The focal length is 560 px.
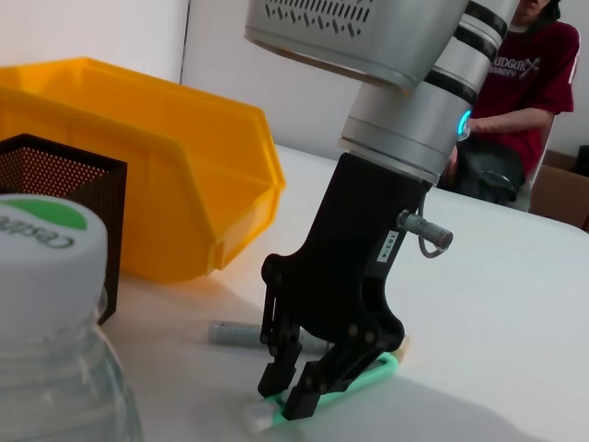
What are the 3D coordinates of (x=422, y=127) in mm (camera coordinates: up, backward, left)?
(45, -264, -63)

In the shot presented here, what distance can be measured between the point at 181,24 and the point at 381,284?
0.62m

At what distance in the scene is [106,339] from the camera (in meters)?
0.34

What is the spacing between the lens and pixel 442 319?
0.46 metres

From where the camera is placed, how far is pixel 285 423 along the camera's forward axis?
1.056ft

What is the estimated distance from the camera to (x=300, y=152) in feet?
2.62

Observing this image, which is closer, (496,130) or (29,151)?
(29,151)

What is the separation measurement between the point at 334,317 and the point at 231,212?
22.7cm

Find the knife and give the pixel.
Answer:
(368, 376)

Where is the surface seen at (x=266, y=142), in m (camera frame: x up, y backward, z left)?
(0.071, -0.482, 0.019)

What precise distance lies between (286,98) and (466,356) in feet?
1.61

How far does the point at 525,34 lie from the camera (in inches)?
76.06

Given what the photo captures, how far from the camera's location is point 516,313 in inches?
19.44

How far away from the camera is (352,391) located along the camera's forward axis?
1.171ft

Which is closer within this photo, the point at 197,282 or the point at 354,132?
the point at 354,132

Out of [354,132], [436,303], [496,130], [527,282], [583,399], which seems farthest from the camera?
[496,130]

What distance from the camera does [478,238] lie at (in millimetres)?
636

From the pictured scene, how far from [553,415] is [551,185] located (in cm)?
238.2
